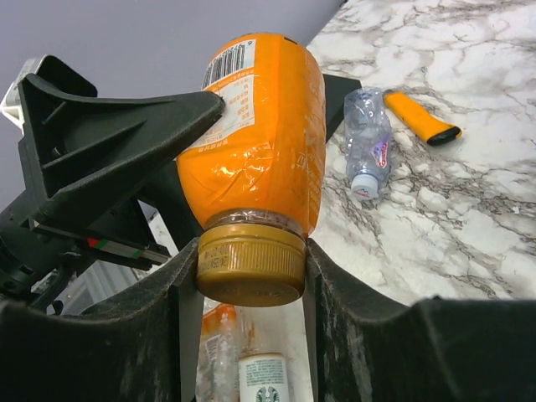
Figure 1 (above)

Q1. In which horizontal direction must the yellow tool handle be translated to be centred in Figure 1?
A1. Left.

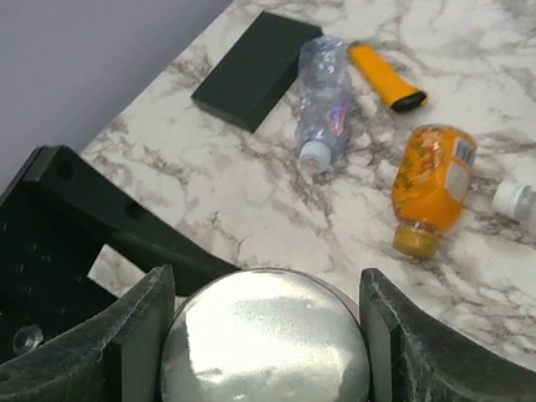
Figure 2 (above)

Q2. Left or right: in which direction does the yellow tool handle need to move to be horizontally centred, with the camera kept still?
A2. Left.

